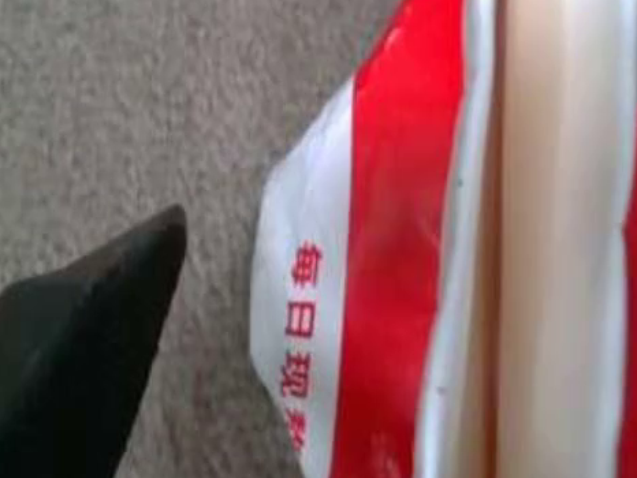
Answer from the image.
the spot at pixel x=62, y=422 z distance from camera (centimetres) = 8.9
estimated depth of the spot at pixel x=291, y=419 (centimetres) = 13.3
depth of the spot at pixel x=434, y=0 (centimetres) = 13.7
